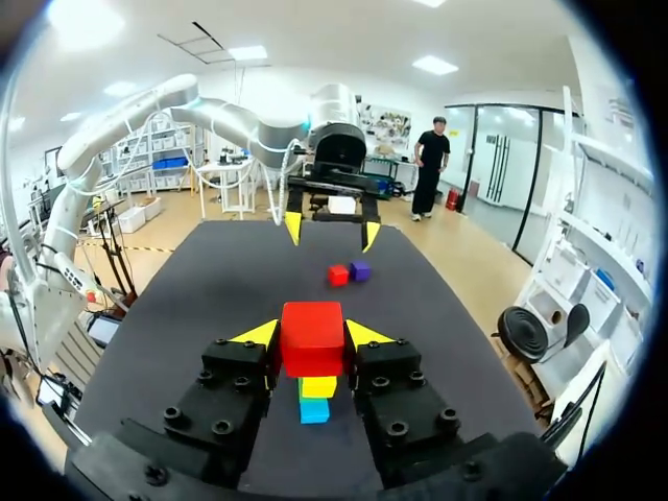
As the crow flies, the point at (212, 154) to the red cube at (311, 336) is 4.64 metres.
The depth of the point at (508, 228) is 2.64 metres.
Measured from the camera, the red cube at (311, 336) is 0.09 metres away.
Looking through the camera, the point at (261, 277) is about 0.44 metres away.
